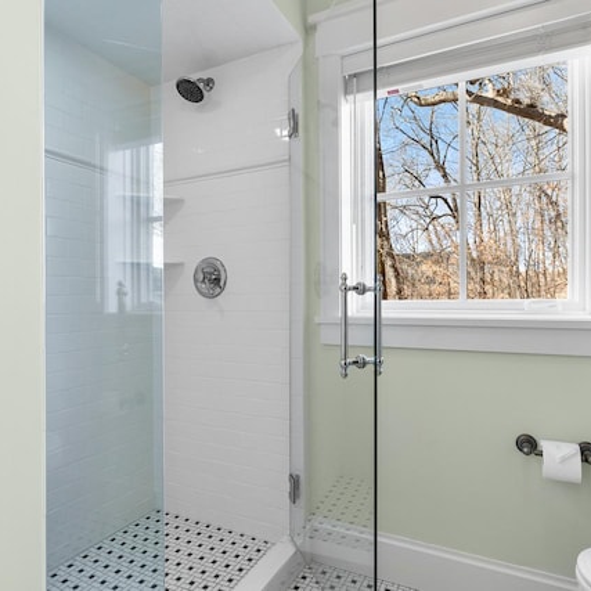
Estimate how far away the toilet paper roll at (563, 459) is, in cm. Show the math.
Edges: (560, 441), (560, 481)
True size ≈ 11.6 cm
Size in pixels = 481 − 441 = 40 px
Focal length ≈ 430 px
Distance = focal length × true size / size in pixels = 430 × 11.6 / 40 = 124.7 cm
